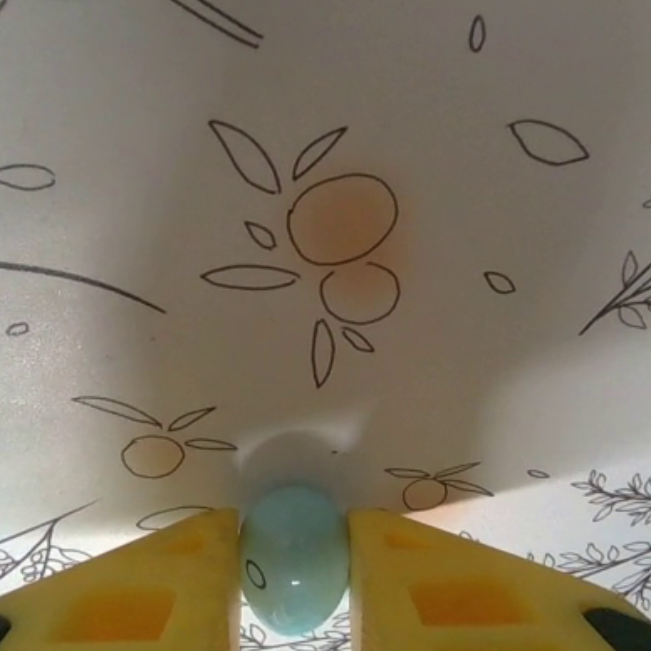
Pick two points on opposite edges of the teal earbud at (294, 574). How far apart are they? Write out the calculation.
Actual size ≈ 2.0 cm
Opposite edges: (294, 485), (294, 636)
Size in pixels = 636 − 485 = 151 px
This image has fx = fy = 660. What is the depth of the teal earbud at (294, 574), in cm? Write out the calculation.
Distance = focal length × actual size ÷ size in pixels = 660 × 2.0 ÷ 151 = 8.7 cm
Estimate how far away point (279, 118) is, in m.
0.069
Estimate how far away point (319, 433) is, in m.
0.090
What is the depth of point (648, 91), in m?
0.070
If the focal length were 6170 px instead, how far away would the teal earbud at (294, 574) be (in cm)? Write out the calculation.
Distance = focal length × actual size ÷ size in pixels = 6170 × 2.0 ÷ 151 = 81.7 cm
